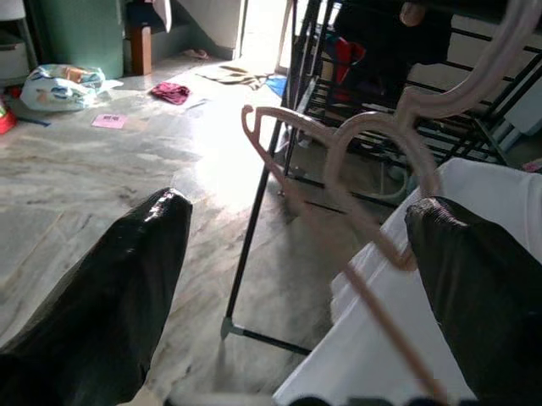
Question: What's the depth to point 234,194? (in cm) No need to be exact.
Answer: About 144 cm.

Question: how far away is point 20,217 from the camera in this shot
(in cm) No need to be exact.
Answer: Depth: 113 cm.

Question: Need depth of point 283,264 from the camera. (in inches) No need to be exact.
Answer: It's about 47 in away.

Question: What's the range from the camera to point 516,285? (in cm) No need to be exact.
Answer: The camera is 6 cm from point 516,285.

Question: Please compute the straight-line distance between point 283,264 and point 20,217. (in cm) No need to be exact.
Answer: Close to 87 cm.

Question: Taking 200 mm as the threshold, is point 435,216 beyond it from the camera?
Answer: No.

